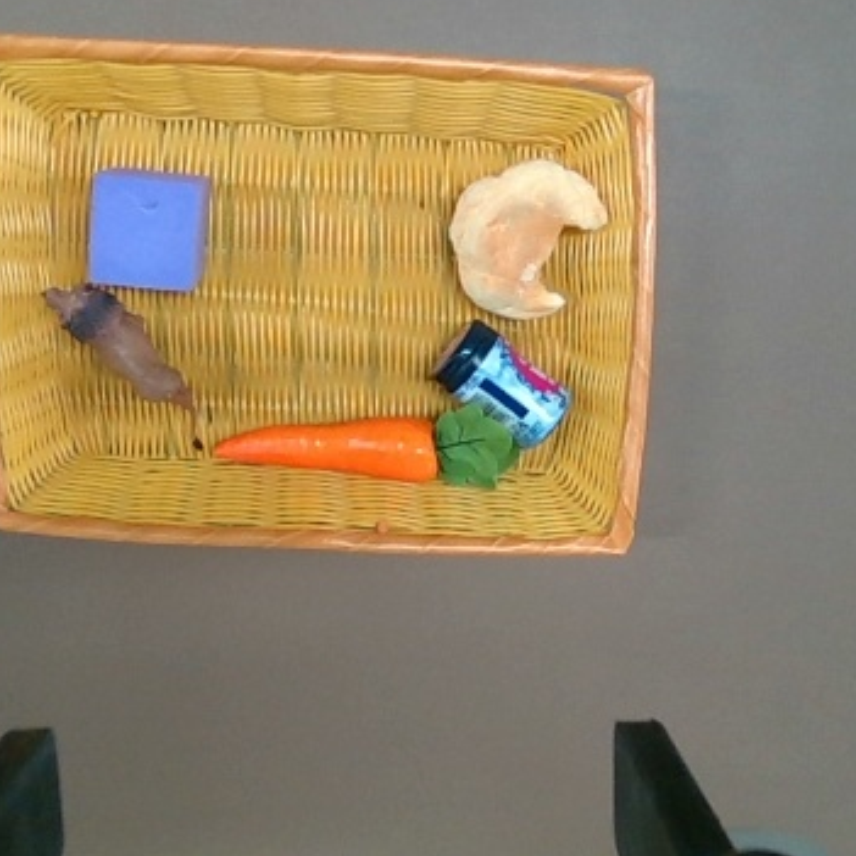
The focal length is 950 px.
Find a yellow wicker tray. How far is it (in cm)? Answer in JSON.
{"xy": [301, 530], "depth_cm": 57.1}
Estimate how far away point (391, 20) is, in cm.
58.1
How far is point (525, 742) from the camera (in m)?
0.66
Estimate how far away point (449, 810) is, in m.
0.67
